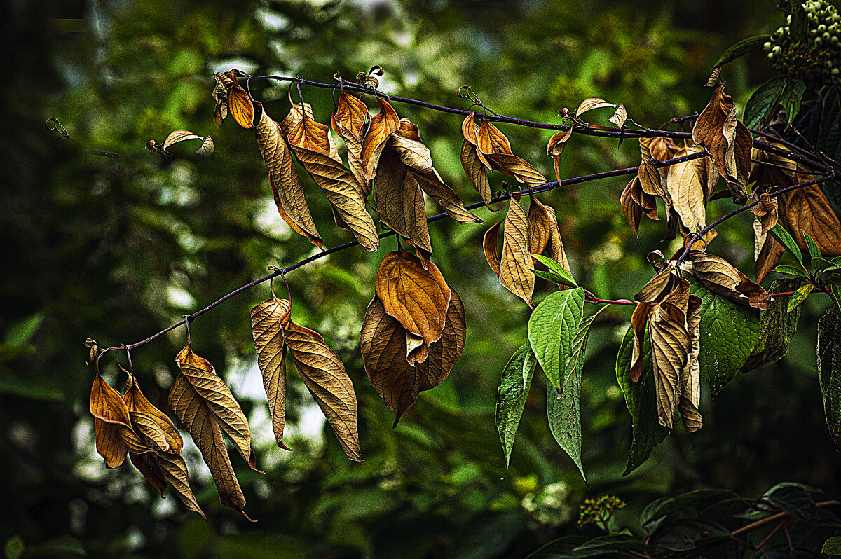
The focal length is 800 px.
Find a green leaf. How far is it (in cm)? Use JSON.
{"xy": [569, 399], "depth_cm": 42.8}
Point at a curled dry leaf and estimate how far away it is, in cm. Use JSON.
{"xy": [211, 421], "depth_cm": 42.4}
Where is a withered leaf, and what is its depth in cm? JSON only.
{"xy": [273, 357], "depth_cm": 41.9}
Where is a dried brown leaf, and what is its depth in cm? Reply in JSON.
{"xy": [327, 387], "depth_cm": 41.9}
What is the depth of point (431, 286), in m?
0.423
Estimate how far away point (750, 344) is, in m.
0.417
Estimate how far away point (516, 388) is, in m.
0.440
